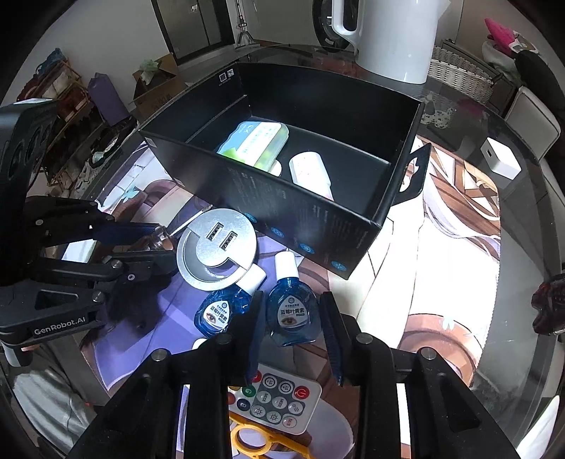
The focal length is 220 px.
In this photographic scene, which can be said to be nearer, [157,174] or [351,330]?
[351,330]

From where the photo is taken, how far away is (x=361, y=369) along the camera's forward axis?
67 mm

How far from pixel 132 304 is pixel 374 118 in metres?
0.251

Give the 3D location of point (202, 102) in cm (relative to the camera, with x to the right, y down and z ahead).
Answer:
(-8.1, -12.9, 15.3)

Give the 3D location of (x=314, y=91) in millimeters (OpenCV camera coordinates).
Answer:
(18, -131, 151)

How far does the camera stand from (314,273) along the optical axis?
0.469ft

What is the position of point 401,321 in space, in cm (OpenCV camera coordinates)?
(7.2, 5.1, 12.4)

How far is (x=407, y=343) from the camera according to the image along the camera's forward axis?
0.387 feet

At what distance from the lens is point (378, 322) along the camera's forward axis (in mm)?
126

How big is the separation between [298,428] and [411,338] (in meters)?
0.093

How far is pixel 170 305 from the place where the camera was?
0.139 metres

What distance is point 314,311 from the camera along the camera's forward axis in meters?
0.114

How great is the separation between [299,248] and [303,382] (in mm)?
84

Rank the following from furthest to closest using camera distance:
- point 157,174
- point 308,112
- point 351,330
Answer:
point 157,174 > point 308,112 > point 351,330

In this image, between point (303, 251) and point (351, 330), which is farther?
point (303, 251)

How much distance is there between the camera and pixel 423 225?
0.494 feet

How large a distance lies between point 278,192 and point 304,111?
0.436 feet

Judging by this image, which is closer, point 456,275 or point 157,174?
point 456,275

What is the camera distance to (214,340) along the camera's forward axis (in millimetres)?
76

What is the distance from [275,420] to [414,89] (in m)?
0.450

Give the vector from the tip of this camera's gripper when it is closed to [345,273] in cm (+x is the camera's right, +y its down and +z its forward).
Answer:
(3.1, -1.9, 0.1)

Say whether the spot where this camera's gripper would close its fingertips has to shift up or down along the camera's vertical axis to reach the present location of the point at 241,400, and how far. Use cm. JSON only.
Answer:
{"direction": "down", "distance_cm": 6.0}

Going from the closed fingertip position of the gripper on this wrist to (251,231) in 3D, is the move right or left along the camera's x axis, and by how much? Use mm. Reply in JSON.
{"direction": "left", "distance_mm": 27}

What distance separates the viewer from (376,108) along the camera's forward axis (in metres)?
0.134

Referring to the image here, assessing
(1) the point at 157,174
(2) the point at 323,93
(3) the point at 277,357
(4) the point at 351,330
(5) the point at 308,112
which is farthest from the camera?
(1) the point at 157,174

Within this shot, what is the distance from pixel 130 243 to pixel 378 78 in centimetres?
41.4

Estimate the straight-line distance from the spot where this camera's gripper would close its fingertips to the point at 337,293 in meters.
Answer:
0.029
